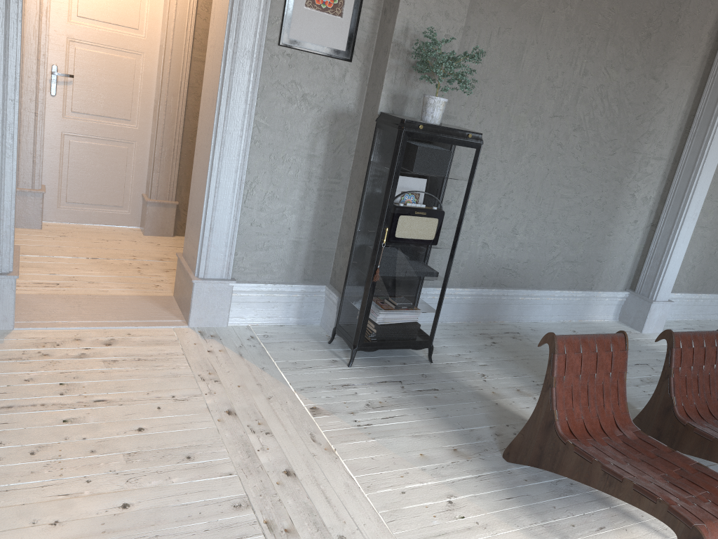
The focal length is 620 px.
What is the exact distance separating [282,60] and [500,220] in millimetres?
2036

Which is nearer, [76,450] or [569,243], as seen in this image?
[76,450]

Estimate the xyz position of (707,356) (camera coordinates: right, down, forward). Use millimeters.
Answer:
(1759, 473, 3392)

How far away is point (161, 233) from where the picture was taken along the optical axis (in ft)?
17.3

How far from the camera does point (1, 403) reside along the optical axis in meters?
2.67

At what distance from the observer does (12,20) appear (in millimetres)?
2848

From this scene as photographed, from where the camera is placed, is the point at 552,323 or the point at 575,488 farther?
the point at 552,323

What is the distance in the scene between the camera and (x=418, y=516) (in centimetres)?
253

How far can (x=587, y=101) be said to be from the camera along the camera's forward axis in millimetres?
4663

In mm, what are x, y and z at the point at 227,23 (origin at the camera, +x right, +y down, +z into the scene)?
(-841, -1305, 3299)

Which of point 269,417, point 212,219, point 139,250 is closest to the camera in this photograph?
point 269,417

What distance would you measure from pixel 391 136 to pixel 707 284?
440 cm

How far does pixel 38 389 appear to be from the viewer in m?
2.82

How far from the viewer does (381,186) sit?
11.4ft

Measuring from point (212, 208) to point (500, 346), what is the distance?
225cm

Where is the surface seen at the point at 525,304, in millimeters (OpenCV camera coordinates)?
(1147, 291, 5099)

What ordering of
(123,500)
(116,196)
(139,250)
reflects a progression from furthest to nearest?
1. (116,196)
2. (139,250)
3. (123,500)

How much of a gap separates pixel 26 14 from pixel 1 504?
3.60m

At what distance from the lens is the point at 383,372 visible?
12.2 feet

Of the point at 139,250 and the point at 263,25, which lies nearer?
the point at 263,25

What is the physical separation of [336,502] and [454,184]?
1.89 metres

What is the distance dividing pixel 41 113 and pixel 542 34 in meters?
3.67

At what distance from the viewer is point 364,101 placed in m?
3.81
